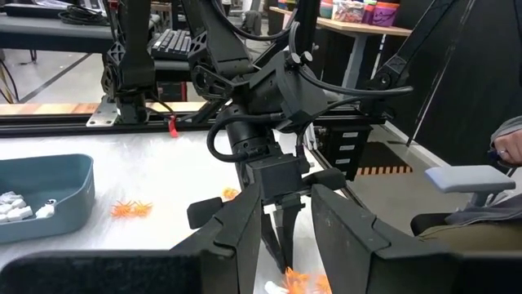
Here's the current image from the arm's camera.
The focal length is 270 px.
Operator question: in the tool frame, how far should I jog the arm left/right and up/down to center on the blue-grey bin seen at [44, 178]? 12.5 in left, 4.2 in down
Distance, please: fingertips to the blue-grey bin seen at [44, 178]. 16.0 in
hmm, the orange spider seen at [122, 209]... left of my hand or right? left
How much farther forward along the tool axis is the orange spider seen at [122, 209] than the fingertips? 8.6 in
